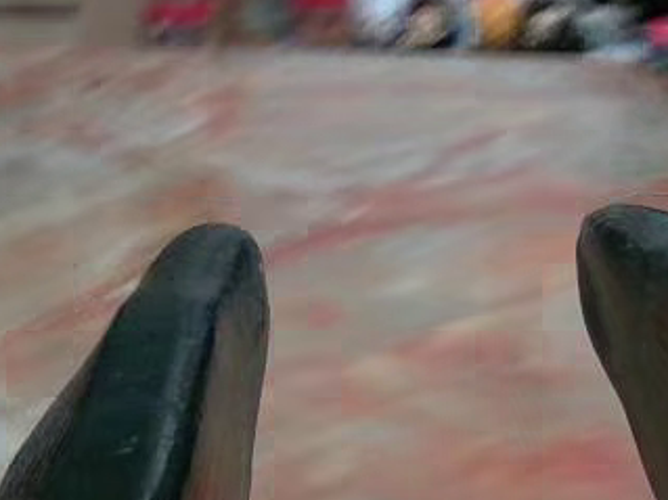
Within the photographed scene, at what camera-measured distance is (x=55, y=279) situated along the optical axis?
15.17 inches

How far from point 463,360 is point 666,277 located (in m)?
0.253

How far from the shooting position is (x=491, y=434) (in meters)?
0.288

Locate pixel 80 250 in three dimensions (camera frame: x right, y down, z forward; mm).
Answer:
(-124, -1, 415)

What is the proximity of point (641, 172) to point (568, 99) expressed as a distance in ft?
0.796

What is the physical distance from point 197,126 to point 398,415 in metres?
0.365

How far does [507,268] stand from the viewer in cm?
39.9

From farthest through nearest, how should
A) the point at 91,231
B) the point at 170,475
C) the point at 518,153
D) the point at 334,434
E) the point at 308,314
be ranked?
the point at 518,153 > the point at 91,231 > the point at 308,314 > the point at 334,434 > the point at 170,475

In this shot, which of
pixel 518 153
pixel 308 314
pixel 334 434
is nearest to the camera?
pixel 334 434

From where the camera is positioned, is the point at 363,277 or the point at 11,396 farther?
the point at 363,277

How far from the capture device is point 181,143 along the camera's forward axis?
22.33 inches

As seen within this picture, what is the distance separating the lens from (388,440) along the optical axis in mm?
286

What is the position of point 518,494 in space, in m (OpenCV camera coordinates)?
(0.055, 0.073, 0.262)

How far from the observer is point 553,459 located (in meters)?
0.276

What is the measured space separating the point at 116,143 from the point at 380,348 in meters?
0.305

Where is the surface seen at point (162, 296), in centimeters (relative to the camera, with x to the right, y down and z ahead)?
(-1.6, 0.4, 7.9)

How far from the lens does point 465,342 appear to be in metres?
0.340

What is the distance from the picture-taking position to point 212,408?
0.070 m

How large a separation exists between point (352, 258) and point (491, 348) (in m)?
0.095

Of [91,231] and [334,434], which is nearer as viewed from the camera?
[334,434]

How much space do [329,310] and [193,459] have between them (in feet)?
0.976

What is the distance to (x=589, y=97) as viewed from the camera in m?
0.755

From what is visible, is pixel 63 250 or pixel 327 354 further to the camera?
pixel 63 250
